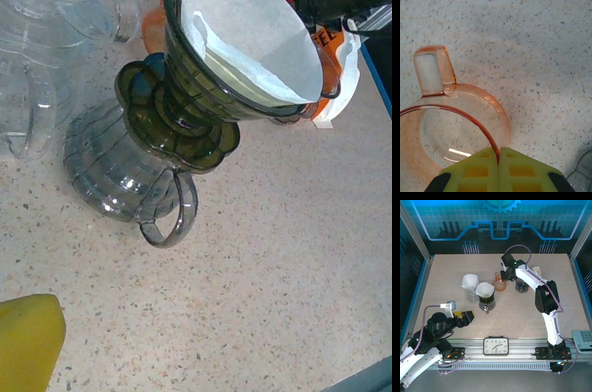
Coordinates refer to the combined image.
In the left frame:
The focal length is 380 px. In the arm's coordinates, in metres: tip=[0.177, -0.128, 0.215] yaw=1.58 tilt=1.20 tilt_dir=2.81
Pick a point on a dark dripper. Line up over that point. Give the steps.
Dark dripper: pixel (196, 91)
Going straight down, the gripper lands at: (23, 383)
Offset right in the image ≈ 0.010 m
Offset up in the image ≈ 0.132 m
Image right, in the arm's axes = (cos(yaw), sin(yaw)) = (cos(1.58), sin(1.58)) = (-0.009, 1.000)
Image up, in the arm's axes = (-sin(yaw), cos(yaw)) = (-1.000, -0.009)
Move = offset right * image right + offset up * image up = 0.010 * (-0.009, 1.000) + 0.132 * (-1.000, -0.009) = (-0.132, 0.009) m
Target = tip + move = (0.177, -0.128) + (-0.132, 0.009) = (0.045, -0.119) m
Distance to move = sqrt((-0.132)^2 + 0.009^2) = 0.132 m
Lined up before moving (within 0.02 m)? 0.132 >= 0.02, so no
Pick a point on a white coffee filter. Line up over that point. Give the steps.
White coffee filter: pixel (253, 33)
Going straight down, the gripper lands at: (23, 383)
Offset right in the image ≈ 0.041 m
Offset up in the image ≈ 0.200 m
Image right, in the arm's axes = (cos(yaw), sin(yaw)) = (cos(1.58), sin(1.58)) = (-0.009, 1.000)
Image up, in the arm's axes = (-sin(yaw), cos(yaw)) = (-1.000, -0.009)
Move = offset right * image right + offset up * image up = 0.041 * (-0.009, 1.000) + 0.200 * (-1.000, -0.009) = (-0.200, 0.039) m
Target = tip + move = (0.177, -0.128) + (-0.200, 0.039) = (-0.023, -0.089) m
Distance to move = sqrt((-0.200)^2 + 0.039^2) = 0.204 m
Lined up before moving (within 0.02 m)? 0.204 >= 0.02, so no
